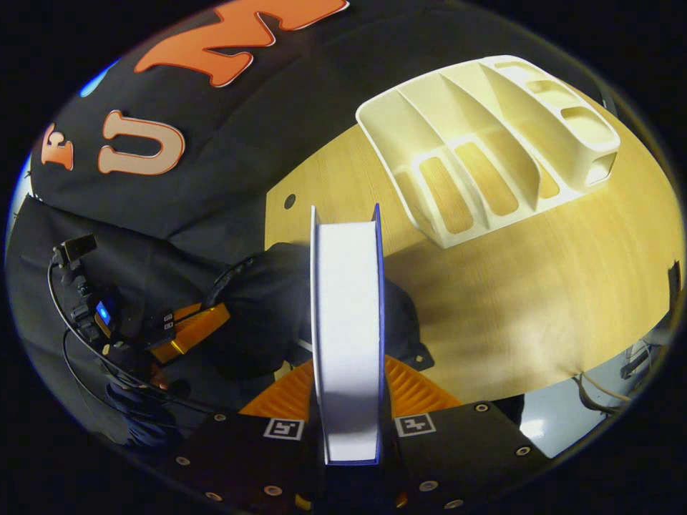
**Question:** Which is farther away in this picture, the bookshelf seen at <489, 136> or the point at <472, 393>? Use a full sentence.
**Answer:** Ranking the bookshelf seen at <489, 136> and the point at <472, 393> by depth, the farther comes out as the bookshelf seen at <489, 136>.

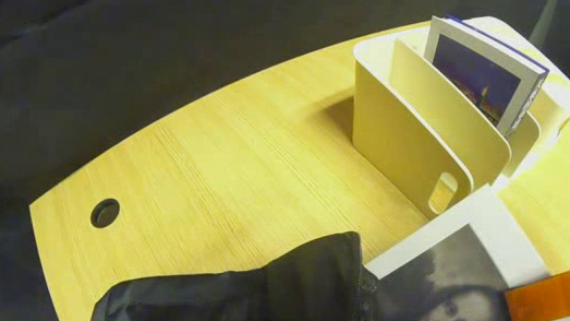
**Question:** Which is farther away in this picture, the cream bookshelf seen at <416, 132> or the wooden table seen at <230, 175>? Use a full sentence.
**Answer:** Ranking the cream bookshelf seen at <416, 132> and the wooden table seen at <230, 175> by depth, the farther comes out as the wooden table.

